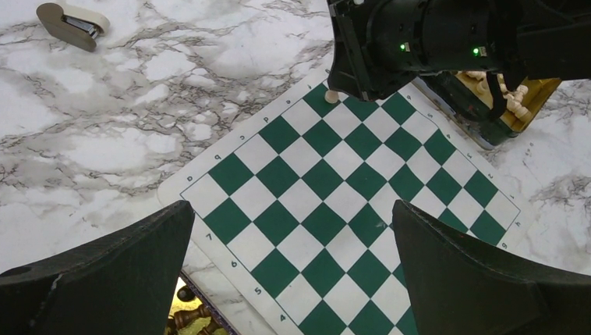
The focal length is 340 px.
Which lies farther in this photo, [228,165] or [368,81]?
[228,165]

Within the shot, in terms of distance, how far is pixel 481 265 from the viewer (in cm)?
7.6

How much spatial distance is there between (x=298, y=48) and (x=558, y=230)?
414mm

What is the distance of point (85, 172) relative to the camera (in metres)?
0.36

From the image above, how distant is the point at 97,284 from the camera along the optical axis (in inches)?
3.23

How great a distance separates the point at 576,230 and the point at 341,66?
37.9 cm

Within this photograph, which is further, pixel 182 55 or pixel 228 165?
pixel 182 55

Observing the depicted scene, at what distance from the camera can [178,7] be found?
44.4 centimetres

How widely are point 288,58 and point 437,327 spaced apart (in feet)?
1.30

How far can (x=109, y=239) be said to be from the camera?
0.329 ft

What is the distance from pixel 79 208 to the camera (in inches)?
13.55

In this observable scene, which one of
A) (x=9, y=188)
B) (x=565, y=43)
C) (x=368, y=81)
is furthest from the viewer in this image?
(x=9, y=188)

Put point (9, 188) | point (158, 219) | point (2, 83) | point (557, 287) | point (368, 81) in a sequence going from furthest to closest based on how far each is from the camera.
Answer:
point (2, 83) → point (9, 188) → point (368, 81) → point (158, 219) → point (557, 287)

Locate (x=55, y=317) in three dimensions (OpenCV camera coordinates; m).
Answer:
(-0.048, 0.030, 0.069)

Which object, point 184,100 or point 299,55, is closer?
point 184,100

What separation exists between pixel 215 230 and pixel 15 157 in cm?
21.7

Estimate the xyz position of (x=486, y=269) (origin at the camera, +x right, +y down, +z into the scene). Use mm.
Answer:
(43, 23, 74)

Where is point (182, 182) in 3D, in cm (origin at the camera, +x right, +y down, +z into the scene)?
(-12.1, 1.6, 36.7)

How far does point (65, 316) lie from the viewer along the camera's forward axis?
0.07 m

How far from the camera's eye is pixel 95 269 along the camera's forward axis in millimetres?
81

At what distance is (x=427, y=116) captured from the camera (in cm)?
44.3

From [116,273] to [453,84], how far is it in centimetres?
42.5

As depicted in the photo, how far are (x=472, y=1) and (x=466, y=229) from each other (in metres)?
0.29
